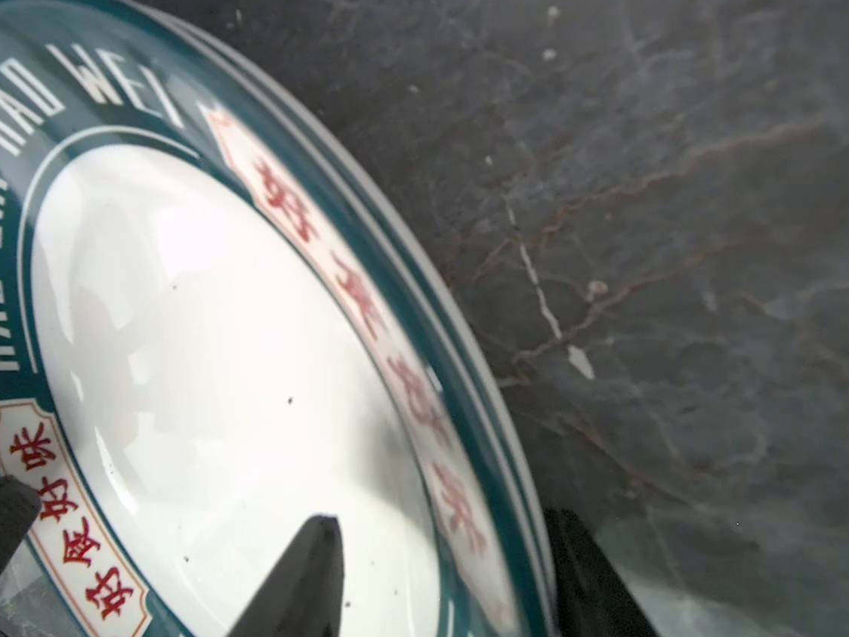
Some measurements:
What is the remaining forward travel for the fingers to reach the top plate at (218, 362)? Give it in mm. 36
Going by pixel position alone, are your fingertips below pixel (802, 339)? yes
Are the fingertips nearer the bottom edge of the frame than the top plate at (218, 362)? yes
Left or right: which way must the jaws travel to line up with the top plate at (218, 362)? left
